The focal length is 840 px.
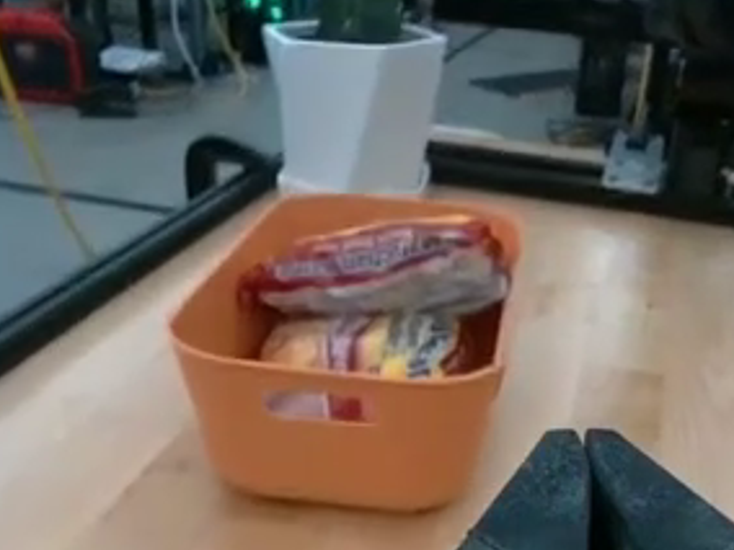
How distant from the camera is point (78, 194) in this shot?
3.301m

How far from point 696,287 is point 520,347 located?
174 mm

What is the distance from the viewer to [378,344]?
415mm

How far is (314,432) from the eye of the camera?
1.145 feet

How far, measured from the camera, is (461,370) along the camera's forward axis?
1.395ft

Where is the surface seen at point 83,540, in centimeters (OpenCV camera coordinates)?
(-11.4, 11.0, 36.1)

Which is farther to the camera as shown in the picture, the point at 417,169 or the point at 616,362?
the point at 417,169

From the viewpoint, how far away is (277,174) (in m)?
0.745

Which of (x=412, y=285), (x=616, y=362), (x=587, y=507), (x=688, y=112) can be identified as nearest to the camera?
(x=587, y=507)

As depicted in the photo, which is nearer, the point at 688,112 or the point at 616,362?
the point at 616,362

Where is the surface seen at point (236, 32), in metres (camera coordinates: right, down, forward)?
(-0.730, -1.412, 5.205)

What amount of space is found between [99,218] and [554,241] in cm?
266.1

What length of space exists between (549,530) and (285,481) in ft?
1.002

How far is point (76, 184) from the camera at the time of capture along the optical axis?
3.387m

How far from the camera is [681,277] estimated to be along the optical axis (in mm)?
608

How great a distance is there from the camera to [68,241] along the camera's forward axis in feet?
9.392

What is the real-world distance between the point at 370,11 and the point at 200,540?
446 mm
